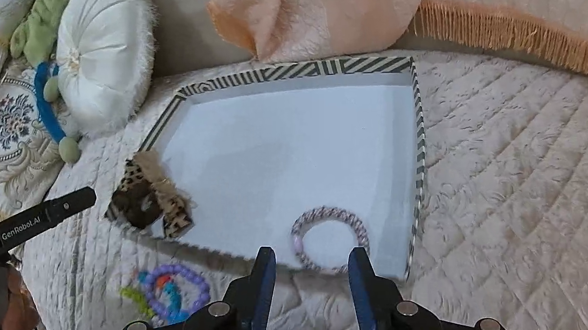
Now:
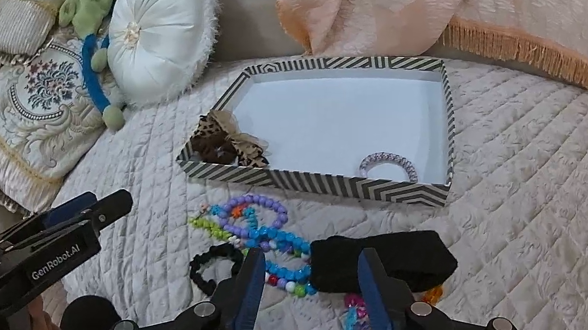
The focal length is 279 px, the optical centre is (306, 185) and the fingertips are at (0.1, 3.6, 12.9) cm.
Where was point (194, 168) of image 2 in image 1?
[121, 226]
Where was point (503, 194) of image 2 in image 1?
[493, 260]
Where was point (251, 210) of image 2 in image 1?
[172, 286]
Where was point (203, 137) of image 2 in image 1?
[124, 191]
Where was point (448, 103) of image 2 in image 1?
[417, 117]
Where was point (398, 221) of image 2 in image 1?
[340, 310]
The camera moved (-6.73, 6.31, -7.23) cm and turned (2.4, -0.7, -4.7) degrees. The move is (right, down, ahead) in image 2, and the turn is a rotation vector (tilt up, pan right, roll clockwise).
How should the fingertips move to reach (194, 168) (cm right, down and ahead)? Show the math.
Match in image 1: (121, 226)
Lens distortion: too large to triangulate
Depth ~ 33.8 cm
Right of the camera ~ -14.4 cm
Down from the camera ~ -2.3 cm
Offset = (right, down, depth) - fingertips = (-14.4, -2.3, 33.8) - (0.1, 3.6, 12.9) = (-14.5, -5.9, 20.9) cm
Between the fingers? no
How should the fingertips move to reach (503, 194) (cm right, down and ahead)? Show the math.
Match in image 1: (493, 260)
Lens distortion: too large to triangulate
Depth ~ 23.1 cm
Right of the camera ~ 19.9 cm
Down from the camera ~ 0.8 cm
Offset = (right, down, depth) - fingertips = (19.9, 0.8, 23.1) - (0.1, 3.6, 12.9) = (19.8, -2.8, 10.2) cm
Between the fingers? no
